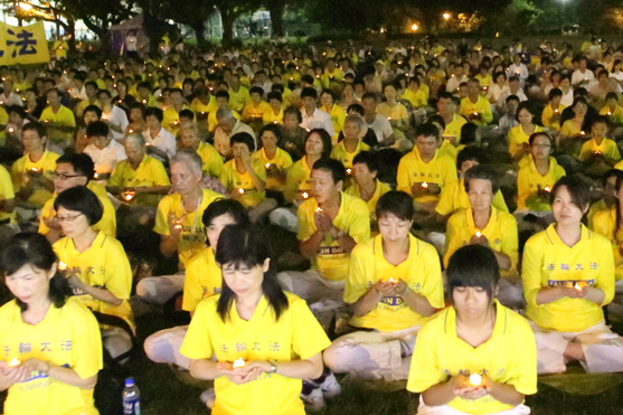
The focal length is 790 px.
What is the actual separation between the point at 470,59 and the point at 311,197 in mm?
15128

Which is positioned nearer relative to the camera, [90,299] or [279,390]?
[279,390]

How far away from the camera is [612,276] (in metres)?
5.28

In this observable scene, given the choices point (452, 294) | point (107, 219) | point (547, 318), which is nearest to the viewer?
point (452, 294)

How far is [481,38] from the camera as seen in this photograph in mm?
49518

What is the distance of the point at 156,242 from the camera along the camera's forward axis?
26.1 feet

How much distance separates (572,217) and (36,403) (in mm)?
3392

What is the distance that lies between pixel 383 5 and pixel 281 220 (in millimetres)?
51526

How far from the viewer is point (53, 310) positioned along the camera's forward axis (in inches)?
172

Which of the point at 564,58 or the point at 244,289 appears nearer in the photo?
the point at 244,289

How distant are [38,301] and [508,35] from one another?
164 ft

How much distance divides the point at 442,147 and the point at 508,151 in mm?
3417

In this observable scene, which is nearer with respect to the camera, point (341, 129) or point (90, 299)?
point (90, 299)

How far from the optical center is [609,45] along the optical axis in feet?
104

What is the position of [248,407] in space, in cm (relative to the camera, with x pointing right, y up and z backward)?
(-31, -105, -433)

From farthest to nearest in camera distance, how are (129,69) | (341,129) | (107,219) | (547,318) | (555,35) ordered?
(555,35), (129,69), (341,129), (107,219), (547,318)

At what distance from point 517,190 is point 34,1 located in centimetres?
4217

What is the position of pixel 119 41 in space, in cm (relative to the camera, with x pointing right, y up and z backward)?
(-784, 697, -3425)

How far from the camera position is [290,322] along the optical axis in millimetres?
4286

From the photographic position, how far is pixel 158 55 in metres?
33.7

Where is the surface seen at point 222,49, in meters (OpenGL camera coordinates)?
(-3.98, 7.35, -37.29)

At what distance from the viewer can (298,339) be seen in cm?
430

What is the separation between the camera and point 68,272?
19.1 ft
